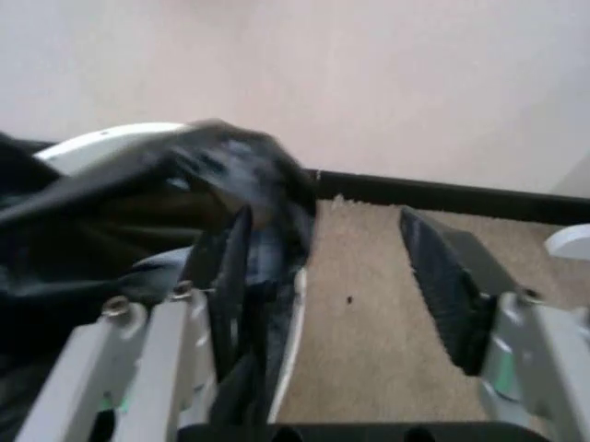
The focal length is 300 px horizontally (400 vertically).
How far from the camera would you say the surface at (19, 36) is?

20.4 inches

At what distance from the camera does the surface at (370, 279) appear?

20.8 inches

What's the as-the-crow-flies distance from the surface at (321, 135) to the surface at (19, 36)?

21.6 inches

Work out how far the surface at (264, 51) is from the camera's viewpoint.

19.4 inches

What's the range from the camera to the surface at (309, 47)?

19.0 inches

